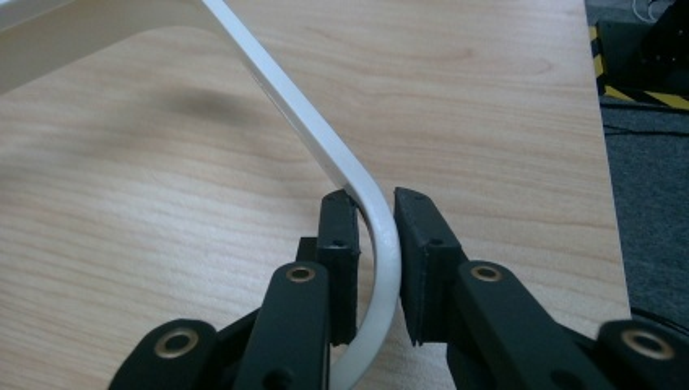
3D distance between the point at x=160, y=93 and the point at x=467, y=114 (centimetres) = 16.0
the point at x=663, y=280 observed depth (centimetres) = 75.8
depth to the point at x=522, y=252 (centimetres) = 13.5
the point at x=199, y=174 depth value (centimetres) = 15.9
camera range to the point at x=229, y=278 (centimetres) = 13.3
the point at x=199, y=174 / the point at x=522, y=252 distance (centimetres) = 14.0
